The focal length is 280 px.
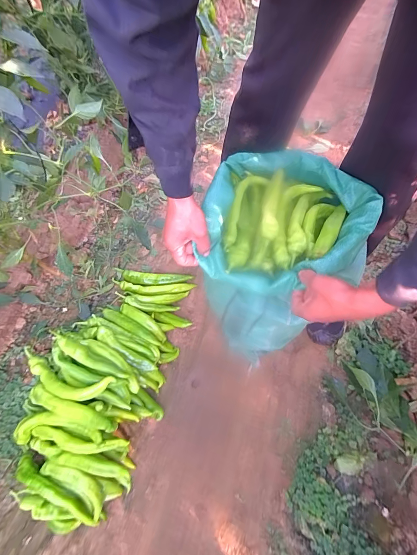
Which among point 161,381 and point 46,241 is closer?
point 161,381

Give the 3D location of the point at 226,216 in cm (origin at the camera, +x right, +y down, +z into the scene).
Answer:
(3.7, -12.4, 57.8)

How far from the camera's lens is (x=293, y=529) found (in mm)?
621

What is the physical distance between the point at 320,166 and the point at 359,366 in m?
0.518

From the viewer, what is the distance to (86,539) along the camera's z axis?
2.124ft

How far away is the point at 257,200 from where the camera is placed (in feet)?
2.034

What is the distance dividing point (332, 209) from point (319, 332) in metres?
0.358

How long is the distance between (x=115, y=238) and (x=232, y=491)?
841 millimetres

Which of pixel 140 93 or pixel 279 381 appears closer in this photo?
pixel 140 93

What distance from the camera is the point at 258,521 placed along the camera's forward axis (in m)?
0.647

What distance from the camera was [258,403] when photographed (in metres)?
0.773

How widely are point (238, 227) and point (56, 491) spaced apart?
0.695m

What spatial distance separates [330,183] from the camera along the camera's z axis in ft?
1.975

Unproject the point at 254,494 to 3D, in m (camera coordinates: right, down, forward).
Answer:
(0.108, 0.516, 0.671)

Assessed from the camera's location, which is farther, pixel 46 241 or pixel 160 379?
pixel 46 241

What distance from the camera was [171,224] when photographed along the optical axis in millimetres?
489

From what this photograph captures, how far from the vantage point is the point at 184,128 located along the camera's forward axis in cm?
41.7

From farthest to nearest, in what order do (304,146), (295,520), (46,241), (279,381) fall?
(304,146), (46,241), (279,381), (295,520)

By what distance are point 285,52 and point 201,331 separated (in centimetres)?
69.0

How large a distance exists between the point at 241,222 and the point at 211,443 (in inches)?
22.25

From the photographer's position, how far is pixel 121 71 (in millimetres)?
355

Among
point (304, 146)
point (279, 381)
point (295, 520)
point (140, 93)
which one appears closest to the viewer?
point (140, 93)

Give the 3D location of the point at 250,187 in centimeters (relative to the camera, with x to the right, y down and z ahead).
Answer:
(9.3, -20.0, 62.6)
